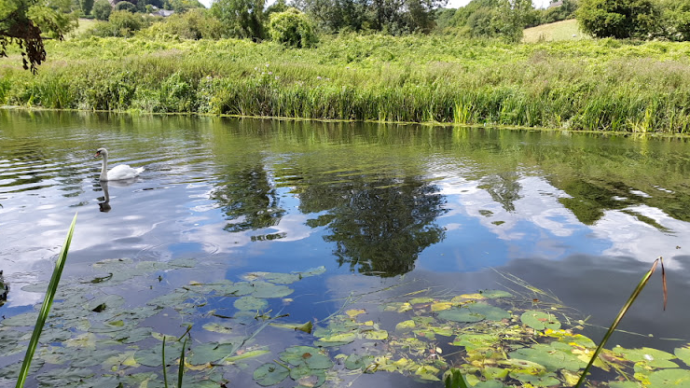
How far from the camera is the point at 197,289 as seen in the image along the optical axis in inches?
144

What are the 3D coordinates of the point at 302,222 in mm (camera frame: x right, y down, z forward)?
(-457, 307, 5479)

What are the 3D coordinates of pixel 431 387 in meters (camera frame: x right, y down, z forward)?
(0.43, 0.97, 2.54)

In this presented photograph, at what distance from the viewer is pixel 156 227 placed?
5.24 meters

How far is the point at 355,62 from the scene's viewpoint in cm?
2822

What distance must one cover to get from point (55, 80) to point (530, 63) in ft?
64.9

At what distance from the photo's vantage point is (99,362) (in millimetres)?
2652

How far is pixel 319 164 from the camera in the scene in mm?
8953

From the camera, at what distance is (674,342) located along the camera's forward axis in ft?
9.70

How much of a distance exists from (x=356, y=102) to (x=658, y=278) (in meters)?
14.4

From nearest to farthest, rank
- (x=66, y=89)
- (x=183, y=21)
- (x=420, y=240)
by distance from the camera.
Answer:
(x=420, y=240) < (x=66, y=89) < (x=183, y=21)

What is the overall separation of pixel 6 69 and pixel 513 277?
2773 cm

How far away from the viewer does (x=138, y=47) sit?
32685mm

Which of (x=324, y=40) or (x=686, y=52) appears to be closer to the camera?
(x=686, y=52)

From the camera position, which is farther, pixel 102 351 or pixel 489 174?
pixel 489 174

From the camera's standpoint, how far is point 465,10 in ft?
258

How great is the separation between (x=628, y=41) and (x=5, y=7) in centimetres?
3686

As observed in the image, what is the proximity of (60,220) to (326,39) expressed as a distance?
1335 inches

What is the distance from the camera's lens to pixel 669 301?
3.56 metres

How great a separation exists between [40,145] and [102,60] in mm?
16736

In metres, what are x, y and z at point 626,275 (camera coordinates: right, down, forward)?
(2.25, 0.65, 4.01)

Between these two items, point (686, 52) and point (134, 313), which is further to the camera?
point (686, 52)

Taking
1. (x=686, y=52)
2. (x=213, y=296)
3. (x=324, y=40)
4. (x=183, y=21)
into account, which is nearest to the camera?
(x=213, y=296)
